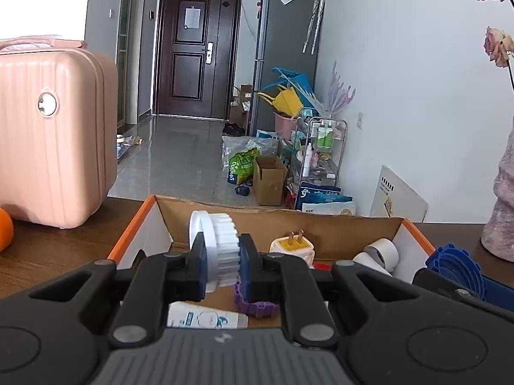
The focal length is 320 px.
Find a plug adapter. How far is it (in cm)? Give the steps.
Pixel: (291, 245)
Edge pixels: (275, 239), (315, 252)
Size in the image = √((315 − 275)² + (252 − 239)²) = 42 px
Real size ≈ 4.7 cm
Depth = focal length × real size ÷ size in the image = 320 × 4.7 ÷ 42 = 35.8 cm
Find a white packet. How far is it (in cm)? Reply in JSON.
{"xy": [203, 318], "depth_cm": 23.8}
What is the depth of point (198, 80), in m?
4.66
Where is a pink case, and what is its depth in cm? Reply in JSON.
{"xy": [21, 138], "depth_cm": 34.3}
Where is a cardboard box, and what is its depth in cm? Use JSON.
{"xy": [158, 219], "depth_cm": 37.7}
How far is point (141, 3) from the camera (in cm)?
364.1
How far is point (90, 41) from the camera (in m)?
2.50
